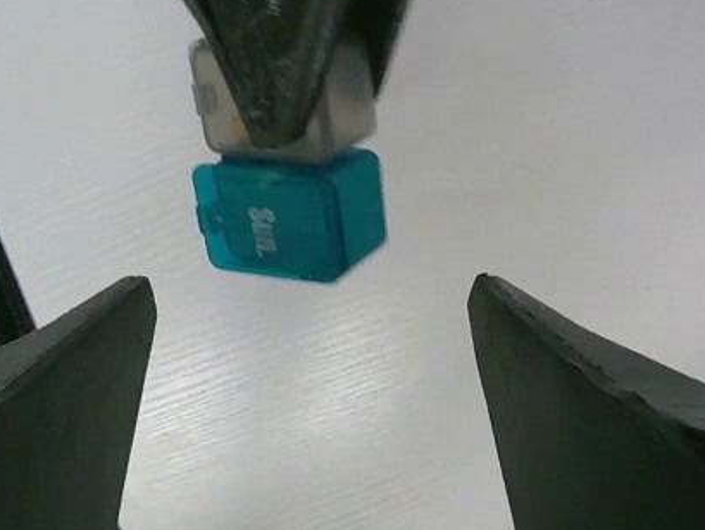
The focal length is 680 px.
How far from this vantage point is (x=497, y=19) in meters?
0.346

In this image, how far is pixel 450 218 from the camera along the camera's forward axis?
0.358m

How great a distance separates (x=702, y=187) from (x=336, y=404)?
225mm

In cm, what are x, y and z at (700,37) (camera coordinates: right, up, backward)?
(18.2, 11.9, -35.1)

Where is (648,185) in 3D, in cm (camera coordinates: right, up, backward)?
(15.6, 4.2, -36.0)

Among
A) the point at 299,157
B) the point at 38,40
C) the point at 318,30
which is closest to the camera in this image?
the point at 318,30

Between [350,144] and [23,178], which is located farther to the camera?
[23,178]

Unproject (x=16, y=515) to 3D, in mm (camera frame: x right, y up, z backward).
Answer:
(-42, -31, -83)

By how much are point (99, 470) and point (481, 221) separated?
0.276m

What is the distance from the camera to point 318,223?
144 mm

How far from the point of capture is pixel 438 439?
1.228ft

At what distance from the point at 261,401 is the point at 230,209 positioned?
0.231 meters

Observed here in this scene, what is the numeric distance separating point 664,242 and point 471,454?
0.153 meters

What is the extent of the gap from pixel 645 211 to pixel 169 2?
0.273 metres

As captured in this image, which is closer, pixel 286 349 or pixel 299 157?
pixel 299 157

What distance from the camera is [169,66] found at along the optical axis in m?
0.342

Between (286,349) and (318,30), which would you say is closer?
(318,30)

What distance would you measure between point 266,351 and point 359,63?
24.0 centimetres

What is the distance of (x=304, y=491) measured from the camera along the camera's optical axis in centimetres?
37.6

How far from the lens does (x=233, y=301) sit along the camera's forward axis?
0.360 m

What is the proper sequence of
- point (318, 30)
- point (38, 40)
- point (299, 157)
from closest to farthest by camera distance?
point (318, 30) < point (299, 157) < point (38, 40)

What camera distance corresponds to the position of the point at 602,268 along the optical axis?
0.365 meters

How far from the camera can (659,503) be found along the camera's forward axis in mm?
73
